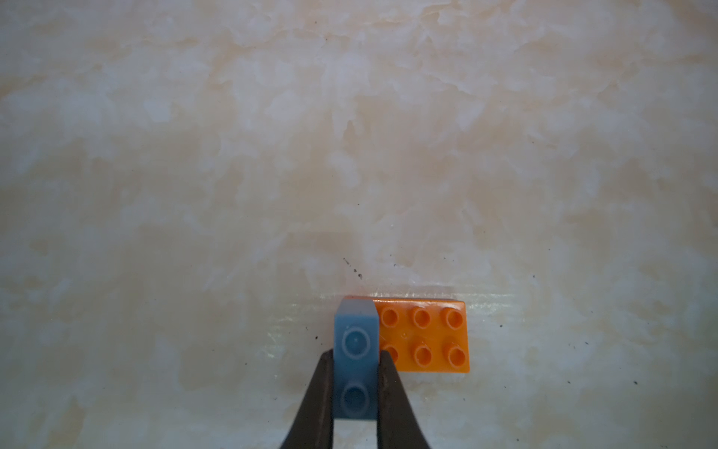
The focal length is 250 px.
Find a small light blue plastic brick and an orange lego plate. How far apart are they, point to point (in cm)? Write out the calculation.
Small light blue plastic brick: pixel (357, 317), depth ≈ 8.5 cm
Orange lego plate: pixel (422, 326), depth ≈ 11.6 cm
Offset in the image plane ≈ 3.4 cm
Depth offset = 11.6 - 8.5 = 3.1 cm
Straight-line distance = √(offset in the image plane² + depth offset²) = √(3.4² + 3.1²) = 4.6 cm
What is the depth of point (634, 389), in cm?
13.0
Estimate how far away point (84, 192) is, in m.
0.15
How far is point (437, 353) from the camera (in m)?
0.12
